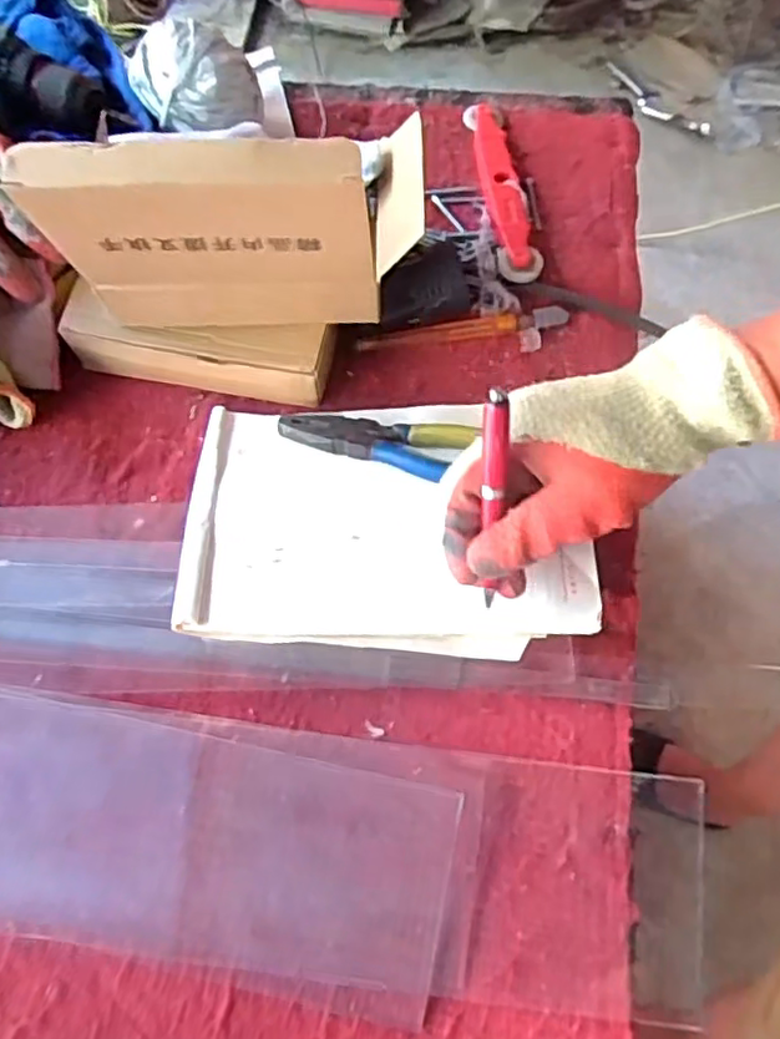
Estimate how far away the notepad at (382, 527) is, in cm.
49.3
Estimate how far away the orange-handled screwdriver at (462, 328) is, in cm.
56.2
